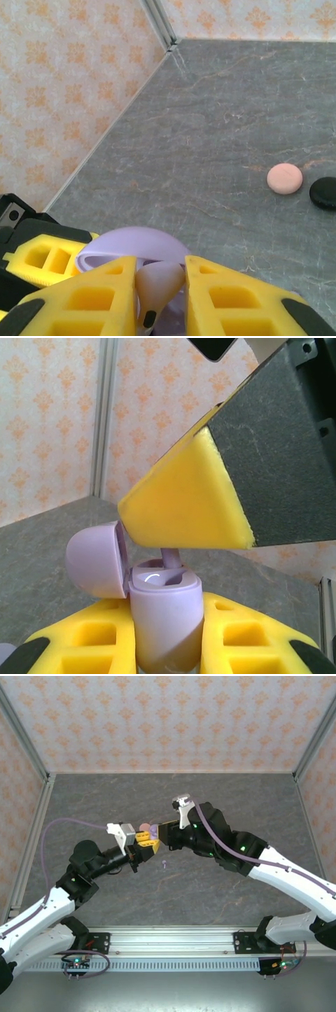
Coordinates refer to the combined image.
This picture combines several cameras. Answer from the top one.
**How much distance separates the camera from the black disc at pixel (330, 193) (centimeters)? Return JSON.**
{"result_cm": 37.2}

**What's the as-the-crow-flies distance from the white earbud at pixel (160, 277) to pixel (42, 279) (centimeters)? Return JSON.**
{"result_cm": 6.1}

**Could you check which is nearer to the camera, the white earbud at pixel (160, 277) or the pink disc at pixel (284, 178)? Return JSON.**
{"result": "white earbud"}

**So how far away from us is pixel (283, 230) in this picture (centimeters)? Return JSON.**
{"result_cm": 39.0}

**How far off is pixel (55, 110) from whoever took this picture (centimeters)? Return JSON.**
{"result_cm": 65.1}

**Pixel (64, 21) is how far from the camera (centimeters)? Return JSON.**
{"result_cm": 60.3}

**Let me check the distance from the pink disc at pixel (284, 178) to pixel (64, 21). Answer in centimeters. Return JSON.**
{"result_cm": 56.8}

